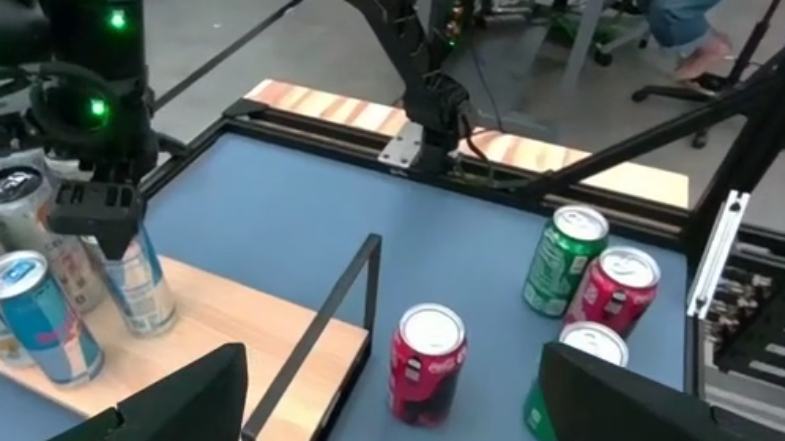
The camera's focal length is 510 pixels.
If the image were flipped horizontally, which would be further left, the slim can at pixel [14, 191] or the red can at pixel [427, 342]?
The red can
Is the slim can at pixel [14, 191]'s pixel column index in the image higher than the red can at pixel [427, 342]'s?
No
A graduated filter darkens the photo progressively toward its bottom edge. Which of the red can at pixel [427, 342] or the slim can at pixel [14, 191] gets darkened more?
The red can
